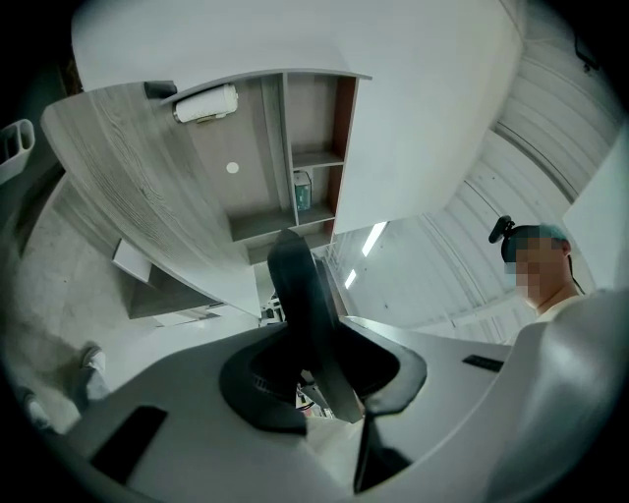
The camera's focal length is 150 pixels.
What is the Euclidean distance between the surface at (230, 358) and the surface at (323, 357)? [m]
Answer:
0.052 metres
Work out how far the surface at (230, 358) is from the camera's viewpoint. [m]
Answer:
0.049 metres
How far is the surface at (315, 304) from me, looking through this camera? [m]
Answer:
0.076 metres
From this vantage point, how far off is the surface at (323, 357)? [m]
Answer:
0.076 metres
distance from camera to the surface at (319, 349)? [m]
Answer:
0.076 metres
what is distance of the surface at (314, 285) to the camera
[m]
Answer:
0.076 metres
